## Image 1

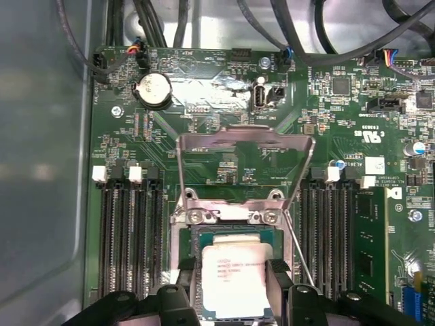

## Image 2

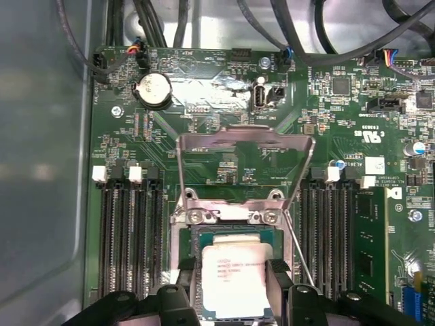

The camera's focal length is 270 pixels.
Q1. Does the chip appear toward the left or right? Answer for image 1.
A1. right

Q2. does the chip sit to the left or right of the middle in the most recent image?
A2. right

